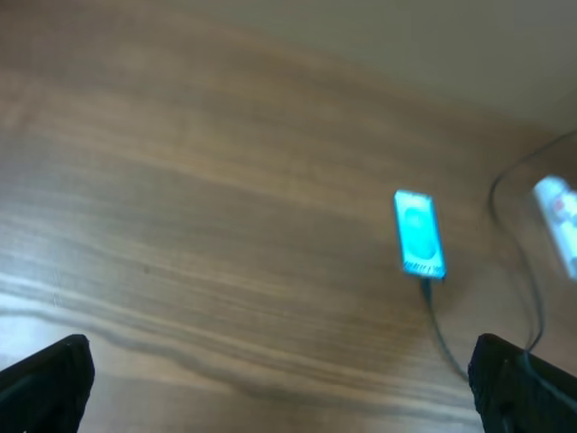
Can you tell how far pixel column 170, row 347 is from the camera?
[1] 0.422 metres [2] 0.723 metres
1
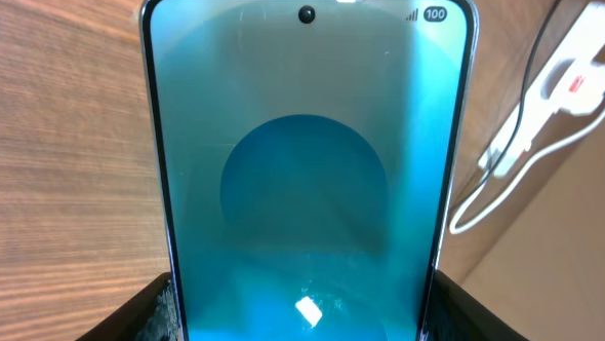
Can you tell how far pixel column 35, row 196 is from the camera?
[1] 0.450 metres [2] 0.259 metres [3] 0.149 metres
3
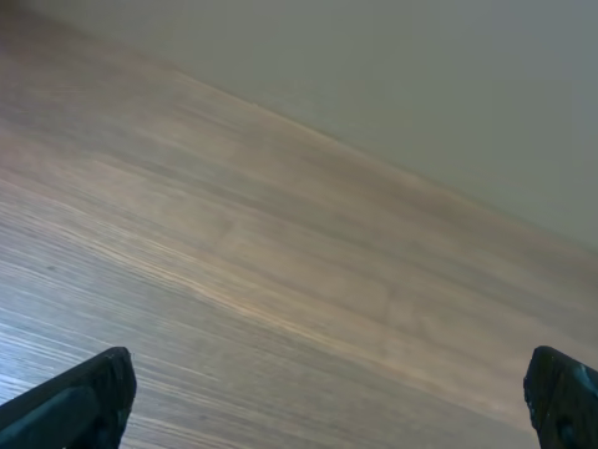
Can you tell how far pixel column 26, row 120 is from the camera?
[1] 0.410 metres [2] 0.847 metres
1
